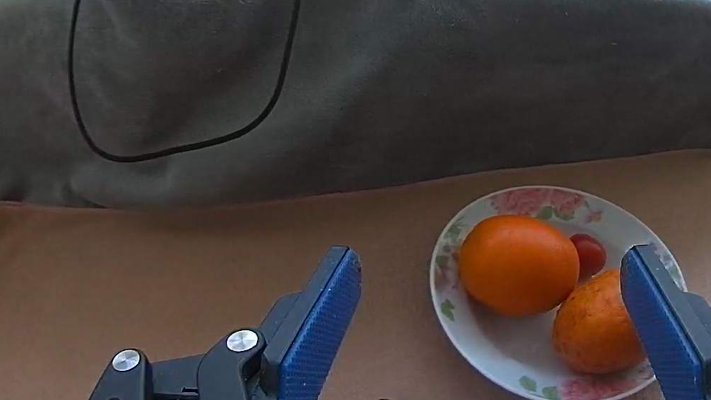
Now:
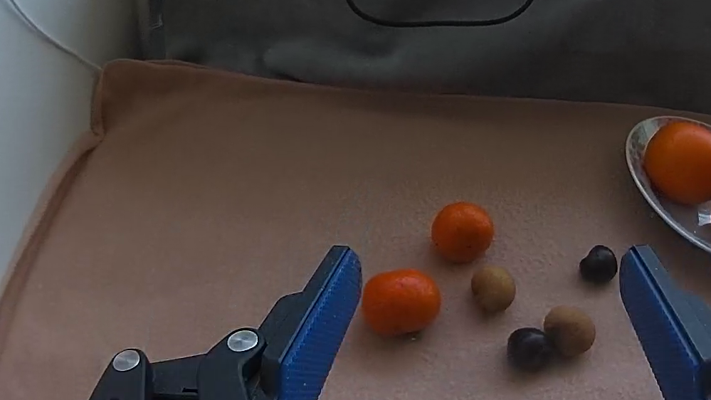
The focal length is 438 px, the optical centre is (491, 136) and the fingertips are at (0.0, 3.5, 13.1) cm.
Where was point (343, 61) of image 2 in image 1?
[125, 185]
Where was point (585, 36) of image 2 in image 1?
[366, 119]
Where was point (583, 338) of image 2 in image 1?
out of view
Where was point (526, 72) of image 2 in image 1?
[307, 171]
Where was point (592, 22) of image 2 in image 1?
[371, 100]
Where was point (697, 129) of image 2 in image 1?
[520, 225]
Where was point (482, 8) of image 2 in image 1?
[234, 112]
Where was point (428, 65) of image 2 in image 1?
[199, 181]
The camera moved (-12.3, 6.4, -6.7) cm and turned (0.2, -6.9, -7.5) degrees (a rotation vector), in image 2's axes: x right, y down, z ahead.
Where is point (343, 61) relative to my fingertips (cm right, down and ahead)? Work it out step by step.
Match in image 1: (125, 185)
Lens distortion: too large to triangulate
Estimated depth ≈ 34.2 cm
Right of the camera ≈ -12.2 cm
Down from the camera ≈ -6.1 cm
Offset = (right, down, depth) − fingertips = (-12.2, -6.1, 34.2) − (0.0, 3.5, 13.1) = (-12.2, -9.6, 21.1) cm
Between the fingers? no
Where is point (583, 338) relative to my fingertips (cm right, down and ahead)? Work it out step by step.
Match in image 1: out of view, so can't triangulate
Estimated depth ≈ 21.0 cm
Right of the camera ≈ 4.8 cm
Down from the camera ≈ 10.7 cm
Offset = (right, down, depth) − fingertips = (4.8, 10.7, 21.0) − (0.0, 3.5, 13.1) = (4.8, 7.2, 7.9) cm
Between the fingers? no
